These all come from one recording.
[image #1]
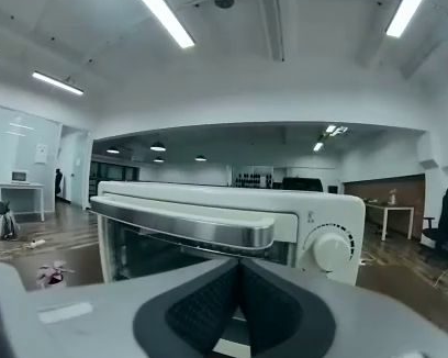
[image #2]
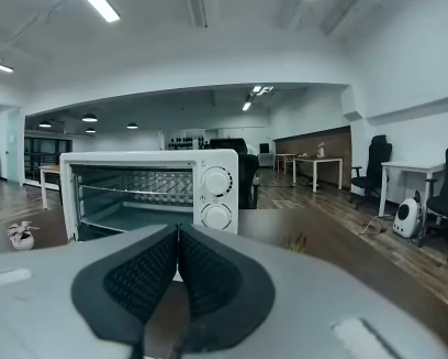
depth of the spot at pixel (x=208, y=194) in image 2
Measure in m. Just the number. 0.29
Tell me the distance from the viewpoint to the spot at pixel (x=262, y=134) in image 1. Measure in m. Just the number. 4.04
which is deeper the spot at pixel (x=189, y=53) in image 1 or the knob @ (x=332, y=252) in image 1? spot at pixel (x=189, y=53) in image 1
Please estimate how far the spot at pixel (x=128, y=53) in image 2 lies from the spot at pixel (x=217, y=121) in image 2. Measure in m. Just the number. 2.61
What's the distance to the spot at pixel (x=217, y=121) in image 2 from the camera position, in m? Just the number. 4.06
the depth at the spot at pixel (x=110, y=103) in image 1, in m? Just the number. 3.75
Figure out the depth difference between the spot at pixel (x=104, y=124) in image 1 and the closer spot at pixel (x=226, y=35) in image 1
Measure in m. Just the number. 1.76
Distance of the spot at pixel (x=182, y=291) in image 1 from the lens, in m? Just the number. 0.07
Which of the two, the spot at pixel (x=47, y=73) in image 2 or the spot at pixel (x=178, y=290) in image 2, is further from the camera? spot at pixel (x=47, y=73) in image 2
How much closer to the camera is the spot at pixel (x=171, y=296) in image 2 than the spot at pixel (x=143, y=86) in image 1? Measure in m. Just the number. 3.01
